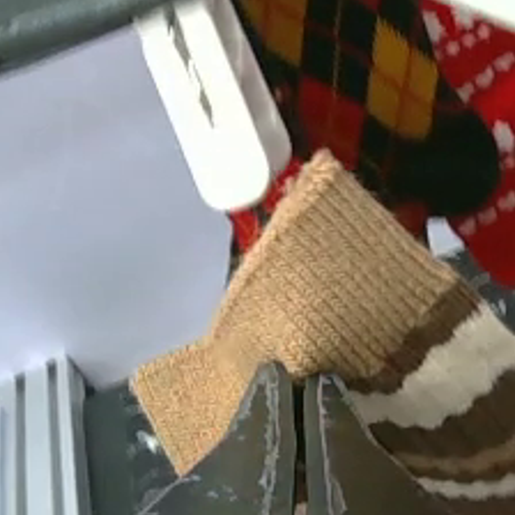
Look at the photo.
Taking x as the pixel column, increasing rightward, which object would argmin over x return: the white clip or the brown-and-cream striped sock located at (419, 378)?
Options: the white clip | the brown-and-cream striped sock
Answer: the white clip
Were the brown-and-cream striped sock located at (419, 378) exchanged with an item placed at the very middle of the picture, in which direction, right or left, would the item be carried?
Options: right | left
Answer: right
